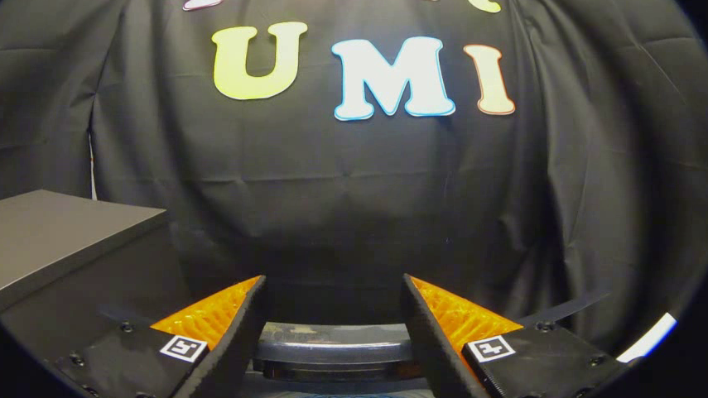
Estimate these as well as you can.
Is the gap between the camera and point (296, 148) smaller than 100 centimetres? Yes.
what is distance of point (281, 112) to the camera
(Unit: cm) 73.6
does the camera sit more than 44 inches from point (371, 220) No.
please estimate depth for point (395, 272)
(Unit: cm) 83.3
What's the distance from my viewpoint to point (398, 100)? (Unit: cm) 73.3
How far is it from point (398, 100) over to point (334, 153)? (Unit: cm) 26.1
